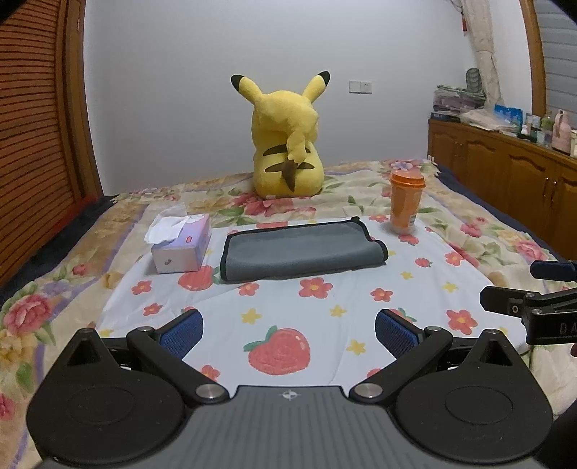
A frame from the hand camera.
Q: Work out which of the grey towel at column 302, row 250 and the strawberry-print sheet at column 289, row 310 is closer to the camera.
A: strawberry-print sheet
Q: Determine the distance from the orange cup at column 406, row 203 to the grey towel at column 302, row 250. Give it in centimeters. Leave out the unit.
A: 25.4
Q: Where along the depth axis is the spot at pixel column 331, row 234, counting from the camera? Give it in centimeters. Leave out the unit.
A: 56.9
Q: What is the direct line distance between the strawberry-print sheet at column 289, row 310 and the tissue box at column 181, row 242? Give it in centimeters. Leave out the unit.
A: 23.4
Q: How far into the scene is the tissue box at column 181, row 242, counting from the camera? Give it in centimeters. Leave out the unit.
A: 46.2
